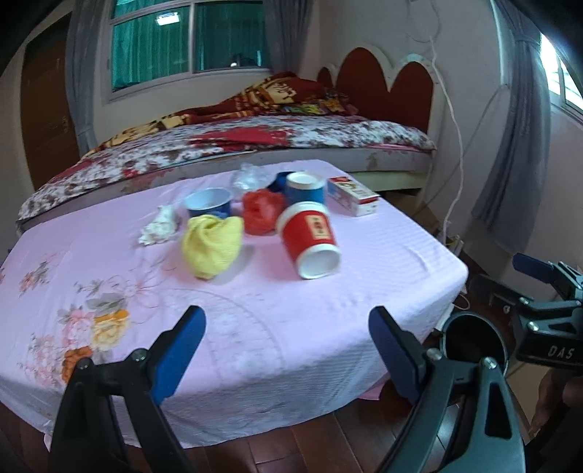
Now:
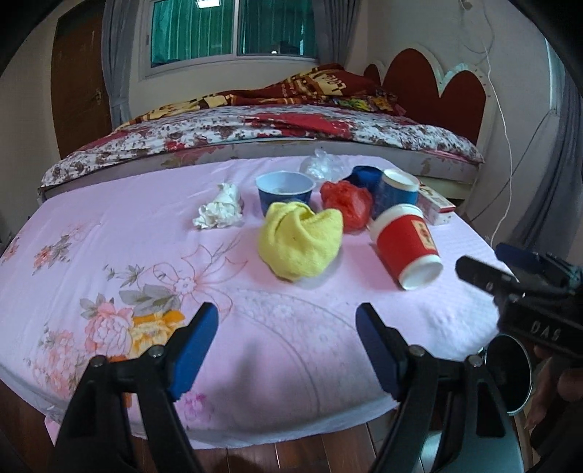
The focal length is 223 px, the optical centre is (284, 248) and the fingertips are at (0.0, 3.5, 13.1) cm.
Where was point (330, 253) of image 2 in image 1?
[227, 253]
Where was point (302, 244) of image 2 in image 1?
[205, 248]
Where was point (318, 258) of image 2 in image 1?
[217, 258]
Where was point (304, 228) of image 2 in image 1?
[206, 235]
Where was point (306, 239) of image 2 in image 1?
[205, 244]
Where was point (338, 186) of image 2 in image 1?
[254, 194]
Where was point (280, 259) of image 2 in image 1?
[190, 262]
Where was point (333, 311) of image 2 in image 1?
[236, 301]
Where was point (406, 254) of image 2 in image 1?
[299, 246]
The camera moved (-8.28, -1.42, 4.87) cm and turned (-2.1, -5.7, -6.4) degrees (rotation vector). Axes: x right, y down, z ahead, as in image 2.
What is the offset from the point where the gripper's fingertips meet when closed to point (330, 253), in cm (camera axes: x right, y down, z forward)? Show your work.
Same point in image 1: (227, 253)
Lens distortion: small
Without the rotation = (227, 253) rotated by (2.1, 5.7, 6.4) degrees = (250, 240)
Disparity in x = 250 - 330 = -80 px
Pixels from centre = 250 - 284 = -34 px
Depth = (focal length * move right - pixels from centre * move ahead) / disparity = (223 * (-8.28) - (-34) * 4.87) / (-80) = (-1846.44 - (-165.58)) / (-80) = -1680.86 / (-80) = 21.0 cm
Right of the camera = (x - centre x) * depth / focal length = (330 - 284) * 21.0 / 223 = 4.3 cm
Down from the camera = (y - centre y) * depth / focal length = (253 - 248) * 21.0 / 223 = 0.5 cm
Offset = (right, down, depth) - fingertips = (4.3, 0.5, 21.0) - (0.0, 3.5, 13.1) = (4.3, -3.0, 7.9) cm
Between the fingers? no
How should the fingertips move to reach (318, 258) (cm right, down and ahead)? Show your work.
Same point in image 1: (217, 258)
Lens distortion: small
Without the rotation = (217, 258) rotated by (2.1, 5.7, 6.4) degrees = (240, 244)
Disparity in x = 240 - 318 = -78 px
Pixels from centre = 240 - 284 = -44 px
Depth = (focal length * move right - pixels from centre * move ahead) / disparity = (223 * (-8.28) - (-44) * 4.87) / (-78) = (-1846.44 - (-214.28)) / (-78) = -1632.16 / (-78) = 20.9 cm
Right of the camera = (x - centre x) * depth / focal length = (318 - 284) * 20.9 / 223 = 3.2 cm
Down from the camera = (y - centre y) * depth / focal length = (258 - 248) * 20.9 / 223 = 0.9 cm
Offset = (right, down, depth) - fingertips = (3.2, 0.9, 20.9) - (0.0, 3.5, 13.1) = (3.2, -2.6, 7.8) cm
Between the fingers? no
